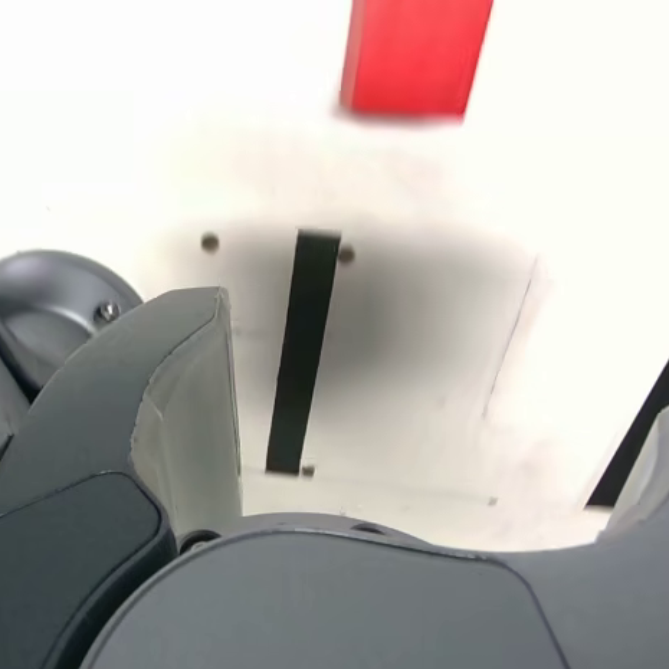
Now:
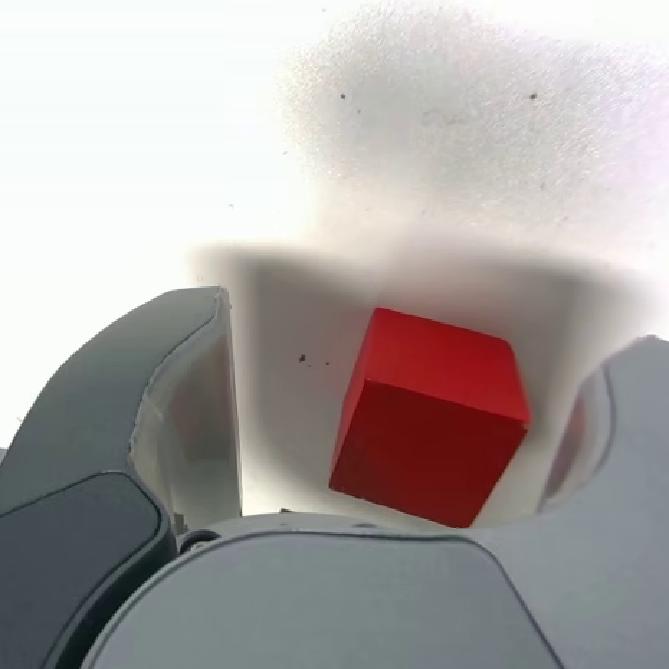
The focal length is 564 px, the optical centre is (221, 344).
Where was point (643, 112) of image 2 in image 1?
out of view
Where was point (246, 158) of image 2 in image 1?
out of view
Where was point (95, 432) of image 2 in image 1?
on the gripper
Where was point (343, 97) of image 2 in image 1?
out of view
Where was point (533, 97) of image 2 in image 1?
out of view
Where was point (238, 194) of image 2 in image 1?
out of view
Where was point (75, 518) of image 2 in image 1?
on the gripper
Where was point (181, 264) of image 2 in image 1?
out of view
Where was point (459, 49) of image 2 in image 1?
out of view
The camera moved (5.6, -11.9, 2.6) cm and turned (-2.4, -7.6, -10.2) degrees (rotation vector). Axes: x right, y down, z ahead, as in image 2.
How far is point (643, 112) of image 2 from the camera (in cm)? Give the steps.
Same point in image 1: out of view, so can't triangulate
Estimated depth ≈ 12.8 cm
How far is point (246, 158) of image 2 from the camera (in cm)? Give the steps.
Same point in image 1: out of view, so can't triangulate
Estimated depth ≈ 15.9 cm
